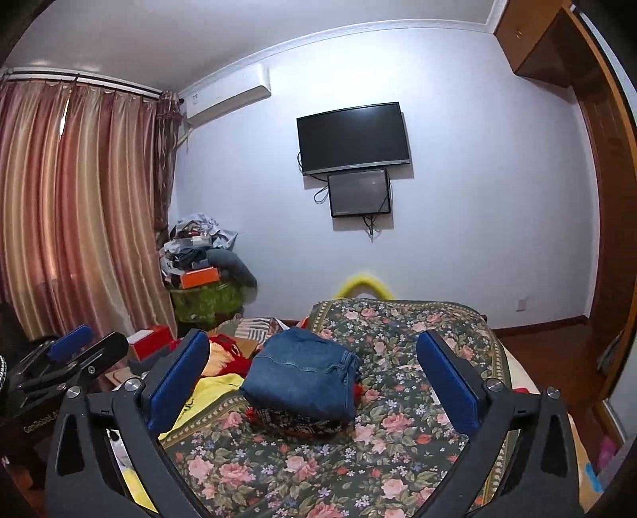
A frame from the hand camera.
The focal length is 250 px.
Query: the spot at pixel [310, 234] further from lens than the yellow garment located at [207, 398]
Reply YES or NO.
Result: YES
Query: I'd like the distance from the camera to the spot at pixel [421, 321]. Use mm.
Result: 798 mm
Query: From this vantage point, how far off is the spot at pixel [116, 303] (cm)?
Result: 127 cm
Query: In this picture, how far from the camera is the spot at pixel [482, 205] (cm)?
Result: 127 cm
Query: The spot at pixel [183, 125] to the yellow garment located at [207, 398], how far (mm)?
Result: 2259 mm
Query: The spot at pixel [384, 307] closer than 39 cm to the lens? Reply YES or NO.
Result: NO
